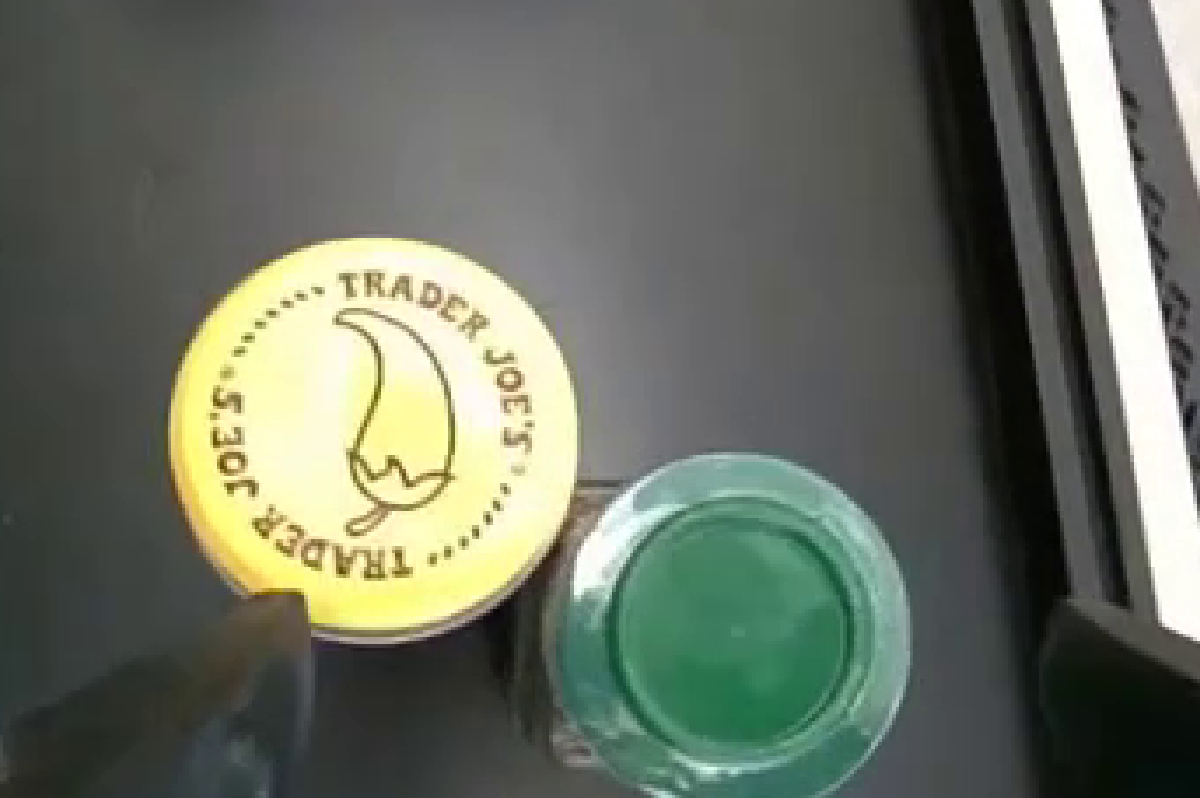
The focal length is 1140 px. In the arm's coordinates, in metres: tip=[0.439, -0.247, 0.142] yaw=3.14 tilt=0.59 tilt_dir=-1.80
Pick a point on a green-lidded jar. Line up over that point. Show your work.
Green-lidded jar: pixel (715, 631)
Spot straight below the gripper: (657, 651)
Error right in the picture ~ 0.006 m
Error up in the picture ~ 0.002 m
Picture right, in the arm's axes = (cos(yaw), sin(yaw)) = (cos(3.14), sin(3.14)) = (-1.000, 0.002)
Picture up, in the arm's axes = (-sin(yaw), cos(yaw)) = (-0.002, -1.000)
Move = error right * picture right + error up * picture up = 0.006 * (-1.000, 0.002) + 0.002 * (-0.002, -1.000) = (-0.006, -0.002) m
Goal = tip + move = (0.439, -0.247) + (-0.006, -0.002) = (0.433, -0.249) m
Distance to move = sqrt((-0.006)**2 + (-0.002)**2) = 0.006 m
Lined up to begin with (within 0.02 m)? 0.006 < 0.02, so yes
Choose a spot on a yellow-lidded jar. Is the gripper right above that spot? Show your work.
Yellow-lidded jar: pixel (372, 425)
Spot straight below the gripper: (657, 651)
Error right in the picture ~ -0.032 m
Error up in the picture ~ 0.027 m
Picture right, in the arm's axes = (cos(yaw), sin(yaw)) = (cos(3.14), sin(3.14)) = (-1.000, 0.002)
Picture up, in the arm's axes = (-sin(yaw), cos(yaw)) = (-0.002, -1.000)
Move = error right * picture right + error up * picture up = -0.032 * (-1.000, 0.002) + 0.027 * (-0.002, -1.000) = (0.032, -0.027) m
Goal = tip + move = (0.439, -0.247) + (0.032, -0.027) = (0.471, -0.274) m
Distance to move = sqrt(0.032**2 + (-0.027)**2) = 0.042 m
Lined up (within 0.02 m)? 0.042 >= 0.02, so no
